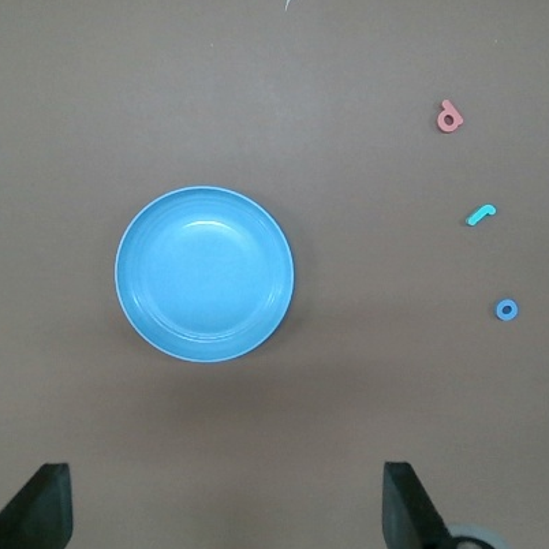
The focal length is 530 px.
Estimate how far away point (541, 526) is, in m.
0.66
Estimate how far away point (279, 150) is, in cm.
59.1
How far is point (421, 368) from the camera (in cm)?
62.9
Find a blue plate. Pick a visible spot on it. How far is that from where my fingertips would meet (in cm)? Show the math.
Where the fingertips would meet: pixel (229, 473), depth ≈ 16.4 cm
Blue plate: pixel (205, 266), depth ≈ 60.5 cm
Forward = object depth - fingertip depth = 60.5 - 16.4 = 44.1 cm
Right of the fingertips ≈ -5.4 cm
Down from the fingertips ≈ -7.0 cm
Total distance = √(forward² + right² + down²) = √(44.1² + (-5.4)² + (-7.0)²) = 45.0 cm
